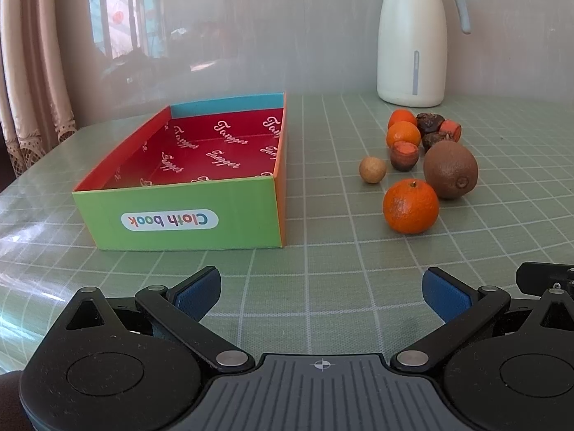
[request] Quick one: is the white thermos jug farther from the lens than the kiwi, or closer?
A. closer
B. farther
[reply] B
[request] What displacement of the tangerine at (410, 205), in camera-frame left/right, up/down and forward/back, would make it coincide with the kiwi at (449, 164)?
A. right 45 millimetres; up 33 millimetres; forward 33 millimetres
B. right 45 millimetres; down 33 millimetres; forward 33 millimetres
C. left 45 millimetres; up 33 millimetres; forward 33 millimetres
D. left 45 millimetres; down 33 millimetres; forward 33 millimetres
[reply] A
[request] Quick one: the tangerine narrower than 91 millimetres?
A. No
B. Yes
[reply] B
[request] For the white thermos jug to reach the tangerine, which vertical direction in the image does it need to move?
A. up
B. down
[reply] B
